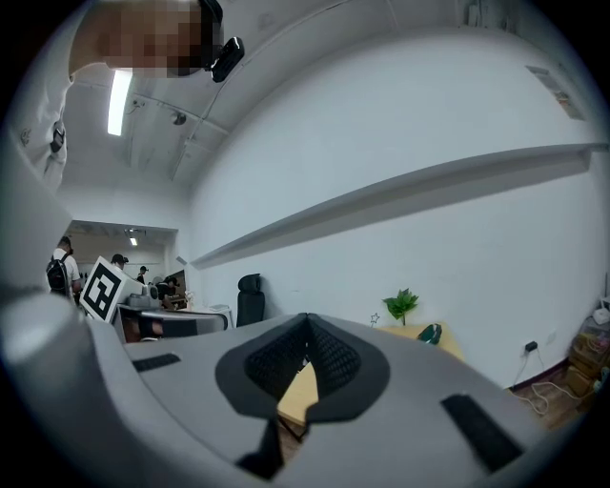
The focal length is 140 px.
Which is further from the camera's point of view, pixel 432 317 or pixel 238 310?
pixel 238 310

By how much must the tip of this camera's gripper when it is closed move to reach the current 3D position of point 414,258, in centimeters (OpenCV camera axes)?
(56.9, 3.1, 54.6)

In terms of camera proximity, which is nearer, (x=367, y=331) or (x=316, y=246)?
(x=367, y=331)

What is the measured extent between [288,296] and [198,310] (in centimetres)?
143.2

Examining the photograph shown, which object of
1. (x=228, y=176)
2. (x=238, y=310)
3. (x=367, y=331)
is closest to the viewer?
(x=367, y=331)

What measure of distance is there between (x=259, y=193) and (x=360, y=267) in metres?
0.95

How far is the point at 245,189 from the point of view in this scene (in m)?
1.25

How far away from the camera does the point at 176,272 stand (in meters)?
2.94

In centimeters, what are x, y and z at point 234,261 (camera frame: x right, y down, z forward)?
(-84.7, 22.3, 158.0)

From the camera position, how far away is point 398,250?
70.0 cm

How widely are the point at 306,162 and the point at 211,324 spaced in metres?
0.97

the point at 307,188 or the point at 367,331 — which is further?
the point at 307,188

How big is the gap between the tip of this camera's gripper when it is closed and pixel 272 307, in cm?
125.8

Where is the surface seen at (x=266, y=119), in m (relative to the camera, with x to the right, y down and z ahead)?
(-0.426, -1.290, 1.206)

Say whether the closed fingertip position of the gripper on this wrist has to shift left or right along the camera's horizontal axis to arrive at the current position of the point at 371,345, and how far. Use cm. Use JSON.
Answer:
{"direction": "right", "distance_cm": 4.1}

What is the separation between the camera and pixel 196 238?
80.79 inches

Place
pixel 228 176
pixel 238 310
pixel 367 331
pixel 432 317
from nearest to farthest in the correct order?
1. pixel 367 331
2. pixel 432 317
3. pixel 238 310
4. pixel 228 176

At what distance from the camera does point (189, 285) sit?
2.31 m

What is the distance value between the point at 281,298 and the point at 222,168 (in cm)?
182.9

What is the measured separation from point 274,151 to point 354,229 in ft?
2.99

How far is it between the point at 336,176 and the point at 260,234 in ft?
2.70

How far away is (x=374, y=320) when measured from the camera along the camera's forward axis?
73.2cm

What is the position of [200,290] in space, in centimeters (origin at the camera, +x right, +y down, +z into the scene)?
(-206.3, 92.2, 234.4)

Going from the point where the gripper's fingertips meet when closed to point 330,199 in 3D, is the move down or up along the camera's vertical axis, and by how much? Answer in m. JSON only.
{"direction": "up", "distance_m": 0.289}

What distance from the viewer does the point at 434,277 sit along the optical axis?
0.59 m

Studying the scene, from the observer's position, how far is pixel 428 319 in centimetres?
57.4

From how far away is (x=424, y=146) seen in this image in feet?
1.62
